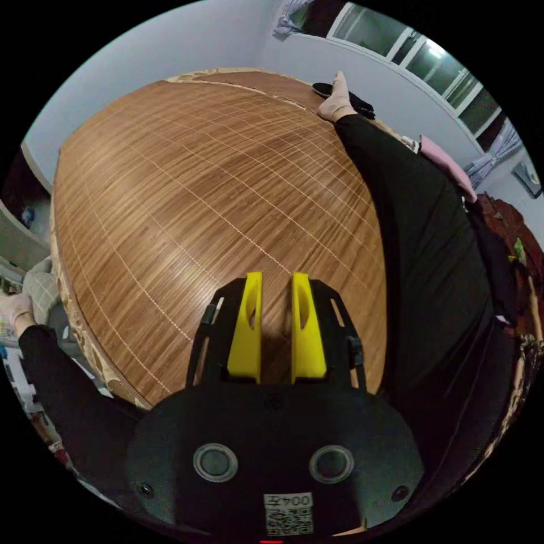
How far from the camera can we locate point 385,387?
0.208 m

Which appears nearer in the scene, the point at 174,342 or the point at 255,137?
the point at 174,342

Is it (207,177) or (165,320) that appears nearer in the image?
(165,320)

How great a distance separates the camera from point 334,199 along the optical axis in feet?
0.918

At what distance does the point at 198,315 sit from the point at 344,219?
0.286m

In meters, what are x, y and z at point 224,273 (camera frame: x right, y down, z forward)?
(-0.064, -0.004, 0.199)

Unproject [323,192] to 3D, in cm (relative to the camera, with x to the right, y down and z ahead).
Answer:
(9.5, -16.4, 27.8)

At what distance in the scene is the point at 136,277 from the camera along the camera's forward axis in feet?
0.548

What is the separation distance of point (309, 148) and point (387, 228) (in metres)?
0.265

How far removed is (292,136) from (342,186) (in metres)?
0.195

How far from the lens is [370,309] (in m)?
0.235

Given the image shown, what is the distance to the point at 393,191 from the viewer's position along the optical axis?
0.791 feet

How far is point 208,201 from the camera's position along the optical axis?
220mm

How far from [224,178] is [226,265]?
0.160m

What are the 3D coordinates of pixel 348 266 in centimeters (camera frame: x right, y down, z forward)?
(12.1, -1.6, 24.4)

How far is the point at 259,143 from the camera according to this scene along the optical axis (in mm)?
283

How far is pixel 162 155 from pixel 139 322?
1.058 ft

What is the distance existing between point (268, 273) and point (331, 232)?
133 millimetres

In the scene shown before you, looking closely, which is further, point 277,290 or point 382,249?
point 382,249

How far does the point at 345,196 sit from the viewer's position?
0.951ft

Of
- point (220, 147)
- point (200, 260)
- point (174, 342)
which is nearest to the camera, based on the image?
point (174, 342)

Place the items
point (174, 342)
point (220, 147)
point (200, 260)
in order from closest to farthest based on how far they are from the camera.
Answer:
point (174, 342) < point (200, 260) < point (220, 147)

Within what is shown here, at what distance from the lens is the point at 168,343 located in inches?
6.28
